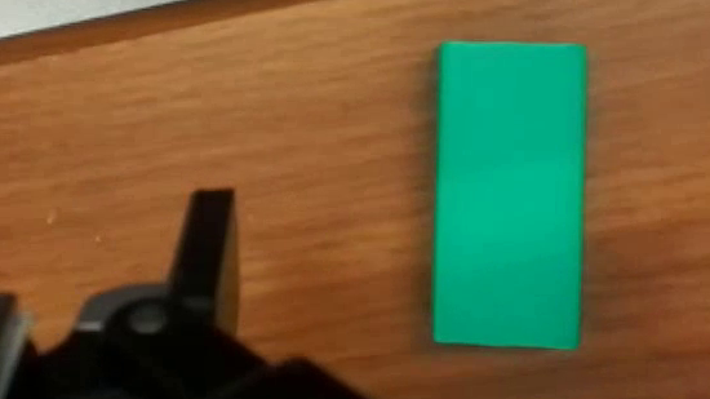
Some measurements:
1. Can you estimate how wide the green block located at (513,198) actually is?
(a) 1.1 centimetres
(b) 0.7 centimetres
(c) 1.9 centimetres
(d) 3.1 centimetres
(d)
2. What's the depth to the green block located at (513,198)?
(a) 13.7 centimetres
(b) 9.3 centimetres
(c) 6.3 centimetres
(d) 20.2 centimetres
(d)
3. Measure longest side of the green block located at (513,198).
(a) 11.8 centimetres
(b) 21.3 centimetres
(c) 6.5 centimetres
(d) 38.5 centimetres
(c)
